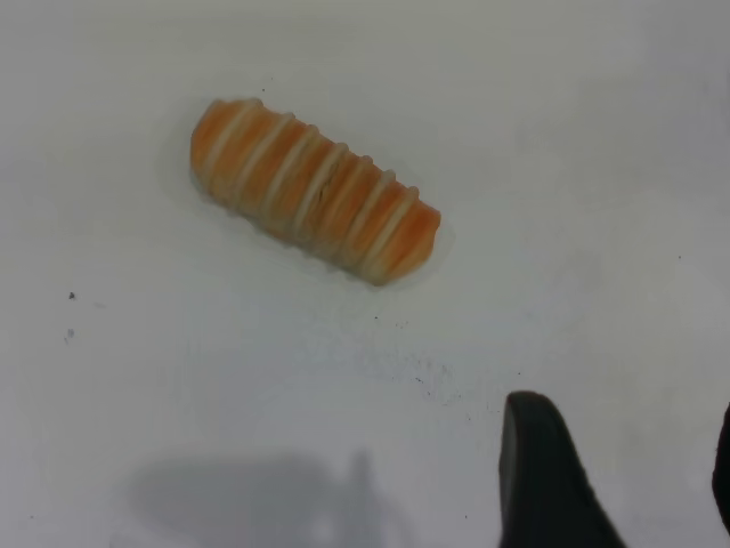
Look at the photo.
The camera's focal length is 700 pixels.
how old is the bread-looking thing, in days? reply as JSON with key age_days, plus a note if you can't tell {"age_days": null, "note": "can't tell age from a photo"}
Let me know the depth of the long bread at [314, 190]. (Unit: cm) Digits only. 34.1
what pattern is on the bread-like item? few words pale raised stripes across it
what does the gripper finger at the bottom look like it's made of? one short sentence It looks like dark rubber or plastic.
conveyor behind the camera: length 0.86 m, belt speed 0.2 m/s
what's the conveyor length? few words 0.86 m
